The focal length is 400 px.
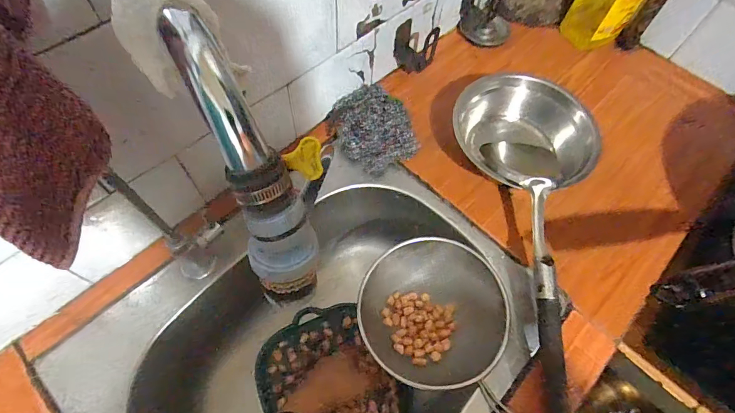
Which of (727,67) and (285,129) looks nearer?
(285,129)

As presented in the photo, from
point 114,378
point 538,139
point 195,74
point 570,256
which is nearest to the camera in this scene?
point 195,74

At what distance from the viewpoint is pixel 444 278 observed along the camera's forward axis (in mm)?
505

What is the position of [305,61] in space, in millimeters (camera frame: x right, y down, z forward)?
(-74, -173, 472)

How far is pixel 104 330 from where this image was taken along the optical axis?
433 mm

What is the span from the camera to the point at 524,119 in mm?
572

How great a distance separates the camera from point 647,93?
0.657m

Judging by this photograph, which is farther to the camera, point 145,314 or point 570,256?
point 570,256

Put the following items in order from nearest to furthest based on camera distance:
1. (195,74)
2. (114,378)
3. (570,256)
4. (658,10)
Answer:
1. (195,74)
2. (114,378)
3. (570,256)
4. (658,10)

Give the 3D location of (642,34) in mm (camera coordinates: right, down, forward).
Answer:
(468, -292, 673)

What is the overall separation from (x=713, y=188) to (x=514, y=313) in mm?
387

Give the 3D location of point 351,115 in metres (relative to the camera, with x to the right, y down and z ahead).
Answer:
(-0.022, -0.128, 0.555)

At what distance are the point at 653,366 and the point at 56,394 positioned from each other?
2.460 ft

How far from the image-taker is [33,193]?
9.08 inches

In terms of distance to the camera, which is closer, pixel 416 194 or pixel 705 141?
pixel 416 194

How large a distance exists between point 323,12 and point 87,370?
459 mm

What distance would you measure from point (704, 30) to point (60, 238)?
883mm

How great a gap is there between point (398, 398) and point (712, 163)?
57.6cm

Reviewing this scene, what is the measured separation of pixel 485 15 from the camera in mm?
679

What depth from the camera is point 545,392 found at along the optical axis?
406mm

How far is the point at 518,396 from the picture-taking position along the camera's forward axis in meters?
0.420

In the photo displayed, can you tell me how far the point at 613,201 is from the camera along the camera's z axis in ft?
1.777

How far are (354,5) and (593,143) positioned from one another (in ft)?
1.162
